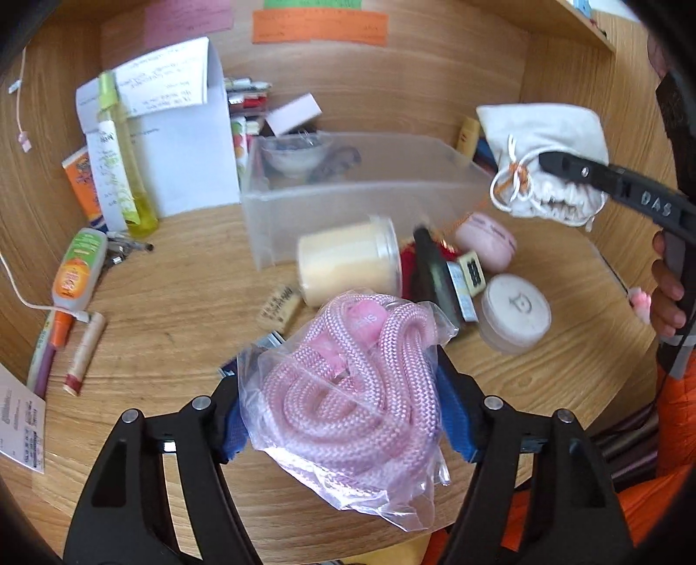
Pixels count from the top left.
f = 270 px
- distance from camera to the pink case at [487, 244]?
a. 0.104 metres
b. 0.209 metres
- b
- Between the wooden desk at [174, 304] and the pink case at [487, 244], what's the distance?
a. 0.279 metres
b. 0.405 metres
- a
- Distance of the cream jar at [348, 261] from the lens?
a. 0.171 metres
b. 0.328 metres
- a
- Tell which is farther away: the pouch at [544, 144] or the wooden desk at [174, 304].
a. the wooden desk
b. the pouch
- a
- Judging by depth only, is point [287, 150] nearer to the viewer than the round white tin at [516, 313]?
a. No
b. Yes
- a
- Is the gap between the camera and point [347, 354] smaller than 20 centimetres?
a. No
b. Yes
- b
